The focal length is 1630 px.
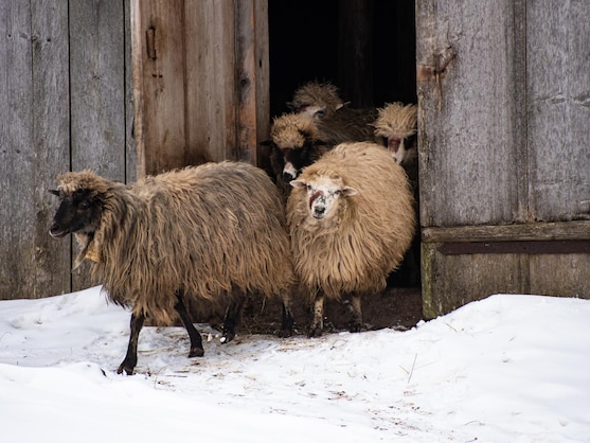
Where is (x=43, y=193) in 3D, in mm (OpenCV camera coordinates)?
(-2137, -239, 13904)

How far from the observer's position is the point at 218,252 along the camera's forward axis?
11.7 metres

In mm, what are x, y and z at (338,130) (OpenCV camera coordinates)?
(440, -918, 16565)

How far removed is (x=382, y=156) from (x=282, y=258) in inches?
66.7

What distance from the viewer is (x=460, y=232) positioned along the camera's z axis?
1180cm

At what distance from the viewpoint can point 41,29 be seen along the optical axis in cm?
1375

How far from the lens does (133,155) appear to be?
14.3 m

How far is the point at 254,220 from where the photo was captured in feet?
40.2

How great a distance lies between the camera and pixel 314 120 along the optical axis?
1658 centimetres

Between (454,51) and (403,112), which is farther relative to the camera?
(403,112)

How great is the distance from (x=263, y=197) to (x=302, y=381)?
9.93 ft

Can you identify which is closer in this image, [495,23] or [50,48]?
[495,23]

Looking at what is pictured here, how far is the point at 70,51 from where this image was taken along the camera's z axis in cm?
1391

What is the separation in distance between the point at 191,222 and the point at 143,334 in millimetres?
1320

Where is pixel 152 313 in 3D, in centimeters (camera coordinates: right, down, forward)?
(-96, 62, 1099)

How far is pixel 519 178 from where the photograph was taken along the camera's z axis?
11.4 metres

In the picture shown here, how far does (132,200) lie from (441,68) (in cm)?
251

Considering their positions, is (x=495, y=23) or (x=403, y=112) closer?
(x=495, y=23)

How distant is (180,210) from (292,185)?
1609mm

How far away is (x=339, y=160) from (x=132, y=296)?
9.97 feet

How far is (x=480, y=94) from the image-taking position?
38.1 ft
